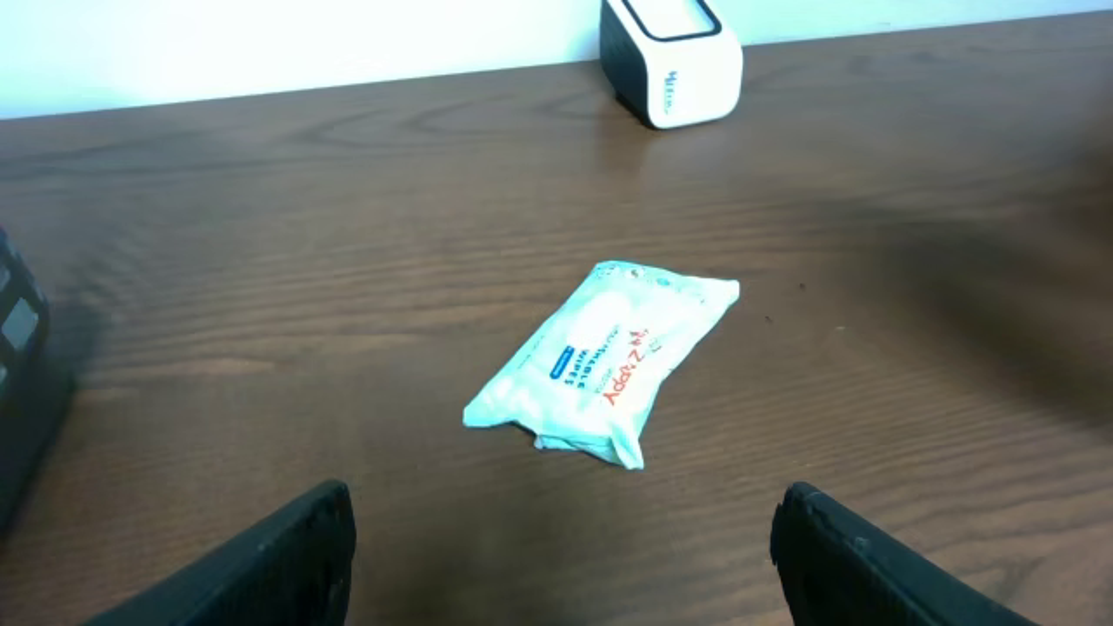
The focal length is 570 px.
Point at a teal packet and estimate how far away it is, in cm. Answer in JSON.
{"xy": [574, 388], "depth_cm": 24.5}
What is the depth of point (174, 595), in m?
0.06
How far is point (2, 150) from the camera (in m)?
0.44
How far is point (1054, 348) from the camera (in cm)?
29.5
